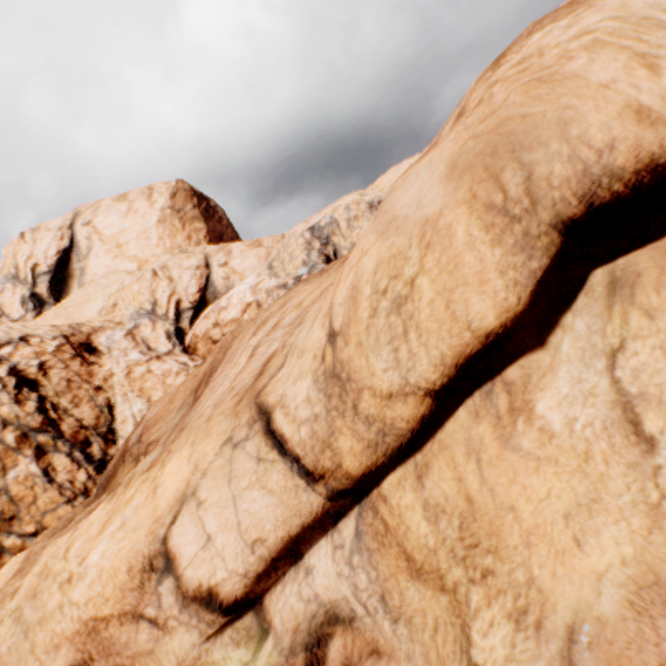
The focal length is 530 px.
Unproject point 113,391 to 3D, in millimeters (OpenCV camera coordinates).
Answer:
(-15420, 4246, 36834)

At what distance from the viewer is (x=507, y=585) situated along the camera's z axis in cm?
552

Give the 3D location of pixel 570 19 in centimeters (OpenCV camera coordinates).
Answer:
(300, -392, 709)

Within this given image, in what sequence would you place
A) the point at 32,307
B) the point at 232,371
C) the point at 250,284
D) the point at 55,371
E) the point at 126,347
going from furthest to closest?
1. the point at 32,307
2. the point at 250,284
3. the point at 126,347
4. the point at 55,371
5. the point at 232,371

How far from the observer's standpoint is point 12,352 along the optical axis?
34128 mm

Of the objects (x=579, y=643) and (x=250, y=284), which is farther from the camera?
(x=250, y=284)

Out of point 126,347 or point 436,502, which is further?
point 126,347

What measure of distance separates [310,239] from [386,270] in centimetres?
3640

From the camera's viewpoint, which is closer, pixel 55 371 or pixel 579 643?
pixel 579 643

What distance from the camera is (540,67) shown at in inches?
266

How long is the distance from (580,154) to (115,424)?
3567cm

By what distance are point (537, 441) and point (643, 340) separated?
1.56 m

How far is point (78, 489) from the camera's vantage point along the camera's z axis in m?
31.5

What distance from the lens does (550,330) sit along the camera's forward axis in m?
6.61

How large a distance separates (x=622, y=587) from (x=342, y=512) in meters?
3.33

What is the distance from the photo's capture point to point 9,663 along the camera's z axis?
7168mm

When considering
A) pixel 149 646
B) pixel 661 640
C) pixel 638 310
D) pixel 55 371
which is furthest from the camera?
pixel 55 371

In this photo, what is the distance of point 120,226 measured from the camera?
7241 centimetres

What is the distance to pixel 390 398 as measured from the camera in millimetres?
6342

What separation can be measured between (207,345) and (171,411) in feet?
101

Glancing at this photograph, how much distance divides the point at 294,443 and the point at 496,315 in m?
2.97

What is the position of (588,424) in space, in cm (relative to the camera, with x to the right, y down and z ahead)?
(274, 100, 564)

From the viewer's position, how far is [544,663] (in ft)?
17.3
